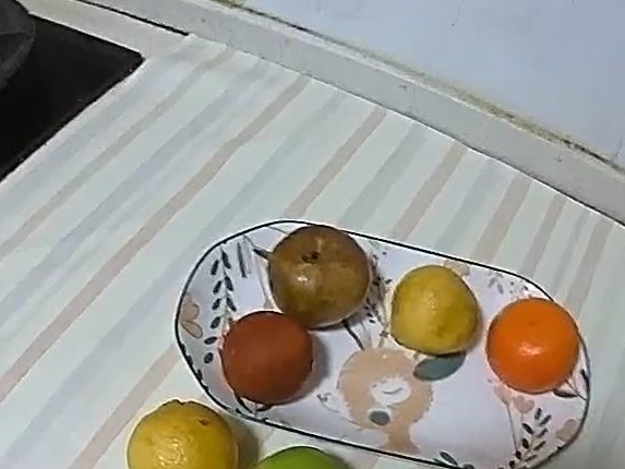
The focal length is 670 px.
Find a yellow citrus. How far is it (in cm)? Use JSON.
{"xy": [434, 308], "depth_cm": 40.8}
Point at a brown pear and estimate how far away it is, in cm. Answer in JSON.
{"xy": [320, 275], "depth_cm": 40.8}
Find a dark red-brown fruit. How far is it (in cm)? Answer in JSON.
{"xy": [265, 357], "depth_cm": 38.1}
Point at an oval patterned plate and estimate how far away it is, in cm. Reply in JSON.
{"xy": [530, 431], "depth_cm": 41.2}
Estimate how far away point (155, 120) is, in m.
0.568
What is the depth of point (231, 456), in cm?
35.9
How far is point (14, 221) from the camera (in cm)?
49.3
